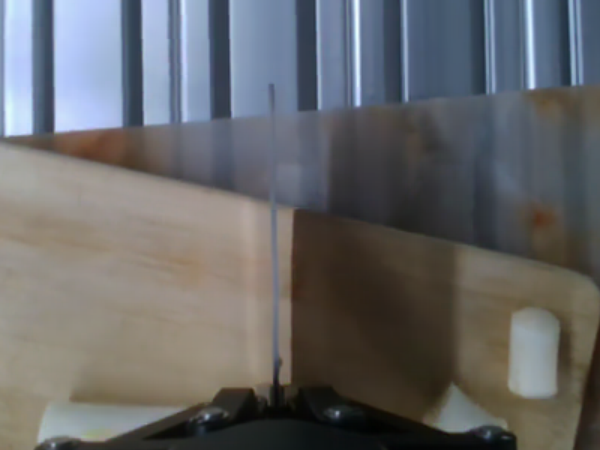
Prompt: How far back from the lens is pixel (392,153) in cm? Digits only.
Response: 30.8

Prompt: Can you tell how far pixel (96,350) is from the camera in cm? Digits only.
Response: 28.5

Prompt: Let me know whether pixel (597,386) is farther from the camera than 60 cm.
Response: nope

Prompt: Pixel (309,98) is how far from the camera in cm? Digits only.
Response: 30.9

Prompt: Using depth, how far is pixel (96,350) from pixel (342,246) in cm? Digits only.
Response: 11.2

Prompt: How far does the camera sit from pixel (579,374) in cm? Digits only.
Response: 29.3

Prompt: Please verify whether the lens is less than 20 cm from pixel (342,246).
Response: nope

